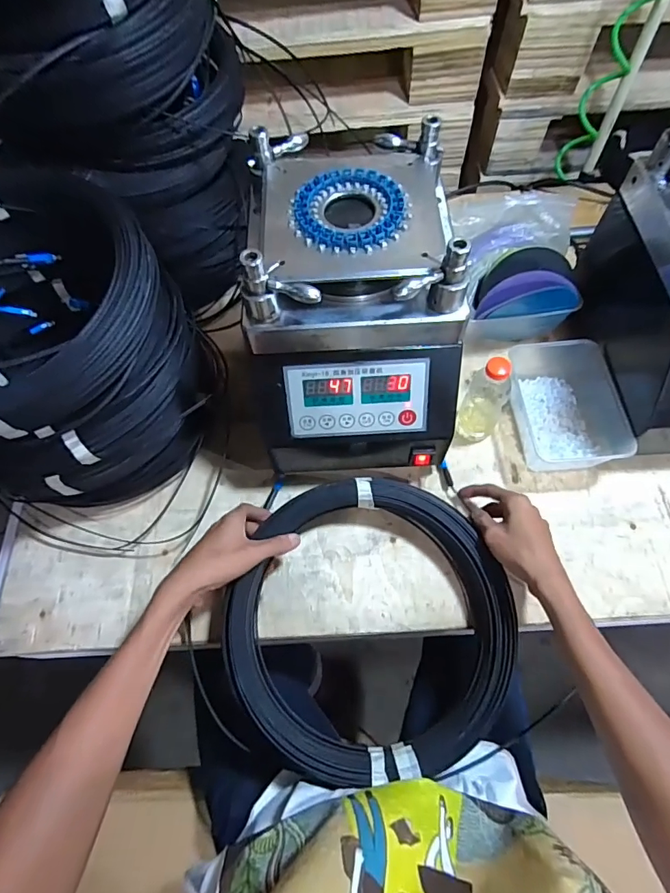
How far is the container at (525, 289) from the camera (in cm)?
63.5
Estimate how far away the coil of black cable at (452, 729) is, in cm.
48.8
